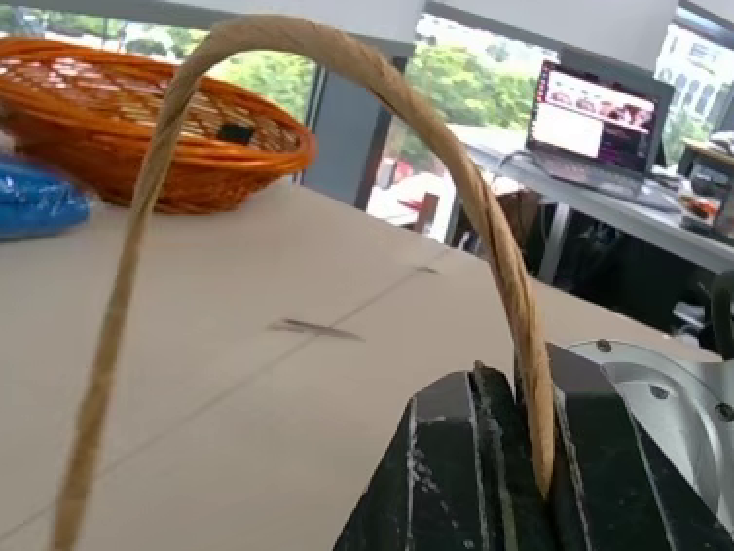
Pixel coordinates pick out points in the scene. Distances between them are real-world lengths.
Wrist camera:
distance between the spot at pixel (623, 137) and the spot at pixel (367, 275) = 47.3 inches
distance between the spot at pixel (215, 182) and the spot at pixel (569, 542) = 21.7 inches
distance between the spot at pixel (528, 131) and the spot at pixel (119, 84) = 42.4 inches
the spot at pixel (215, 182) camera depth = 23.2 inches
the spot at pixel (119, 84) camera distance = 28.6 inches
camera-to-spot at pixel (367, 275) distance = 24.0 inches
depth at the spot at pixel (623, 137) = 64.5 inches
